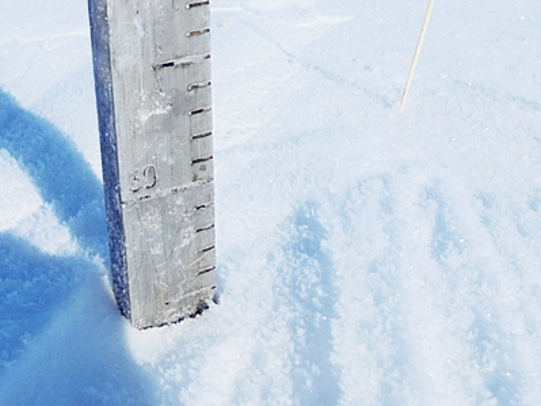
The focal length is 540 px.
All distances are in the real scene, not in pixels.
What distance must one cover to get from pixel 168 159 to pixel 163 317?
0.46 metres

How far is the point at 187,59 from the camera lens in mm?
1180

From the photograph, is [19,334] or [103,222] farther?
[103,222]

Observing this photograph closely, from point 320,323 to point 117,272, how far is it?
557 millimetres

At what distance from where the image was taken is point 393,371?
1.40 metres

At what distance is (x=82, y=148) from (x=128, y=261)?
3.61ft

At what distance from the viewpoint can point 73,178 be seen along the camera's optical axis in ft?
6.77

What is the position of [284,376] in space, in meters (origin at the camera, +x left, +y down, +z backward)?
(-0.02, 0.42, -1.38)

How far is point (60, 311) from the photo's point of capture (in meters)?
1.48

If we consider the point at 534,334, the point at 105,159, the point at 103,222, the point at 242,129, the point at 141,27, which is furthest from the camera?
the point at 242,129

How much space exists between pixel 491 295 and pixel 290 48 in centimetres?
221

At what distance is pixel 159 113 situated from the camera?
1.20 meters

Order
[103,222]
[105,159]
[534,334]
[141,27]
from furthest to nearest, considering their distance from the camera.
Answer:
[103,222]
[534,334]
[105,159]
[141,27]

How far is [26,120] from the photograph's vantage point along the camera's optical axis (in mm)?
2439

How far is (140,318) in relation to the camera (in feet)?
4.75

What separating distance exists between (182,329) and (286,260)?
16.2 inches

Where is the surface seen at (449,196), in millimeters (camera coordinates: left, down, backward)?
(-617, -33, -2053)

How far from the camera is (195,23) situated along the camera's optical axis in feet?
3.77

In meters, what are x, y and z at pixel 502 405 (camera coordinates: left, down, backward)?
(-0.51, 0.45, -1.37)

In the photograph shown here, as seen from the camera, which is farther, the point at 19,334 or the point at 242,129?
the point at 242,129

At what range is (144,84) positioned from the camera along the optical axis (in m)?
1.14

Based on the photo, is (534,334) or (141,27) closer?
(141,27)

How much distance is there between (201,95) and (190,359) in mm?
666
